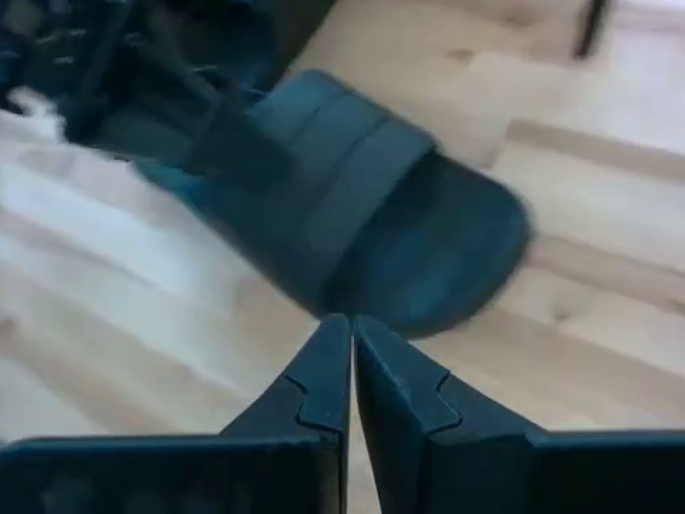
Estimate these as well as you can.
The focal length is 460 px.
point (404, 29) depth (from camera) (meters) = 0.38
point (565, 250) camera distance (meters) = 0.31
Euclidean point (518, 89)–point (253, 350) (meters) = 0.27
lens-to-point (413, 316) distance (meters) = 0.27
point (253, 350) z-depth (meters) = 0.34
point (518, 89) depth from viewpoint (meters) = 0.34
